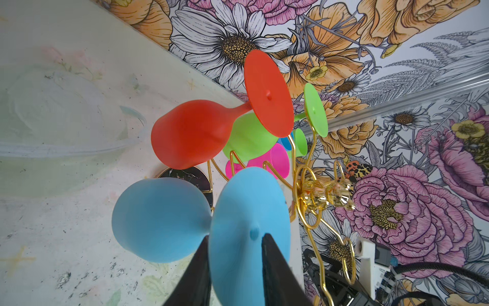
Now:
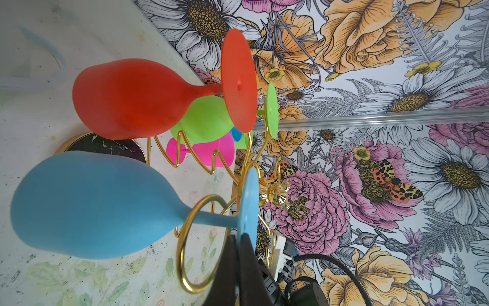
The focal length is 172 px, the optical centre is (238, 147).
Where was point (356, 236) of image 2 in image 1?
out of view
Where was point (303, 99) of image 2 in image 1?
[358, 86]
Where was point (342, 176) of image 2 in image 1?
[443, 164]
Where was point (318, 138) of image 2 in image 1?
[392, 124]
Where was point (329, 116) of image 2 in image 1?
[400, 96]
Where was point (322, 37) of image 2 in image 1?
[362, 15]
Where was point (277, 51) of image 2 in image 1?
[313, 50]
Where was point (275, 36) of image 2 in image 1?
[307, 36]
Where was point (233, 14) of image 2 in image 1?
[260, 35]
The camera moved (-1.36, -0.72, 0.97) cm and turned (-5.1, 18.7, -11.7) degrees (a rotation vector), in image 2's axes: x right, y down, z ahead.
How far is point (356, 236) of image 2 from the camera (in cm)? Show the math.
In image 1: out of view, so can't triangulate
Estimated depth ≈ 65.8 cm
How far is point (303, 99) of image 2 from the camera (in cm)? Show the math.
In image 1: (358, 86)
Lens distortion: small
Corrected for the turn = (358, 86) rotated by (5.1, -18.7, 11.7) degrees = (300, 97)
Disparity in x = 300 - 303 = -3 px, too small to triangulate
Estimated depth ≈ 68.4 cm
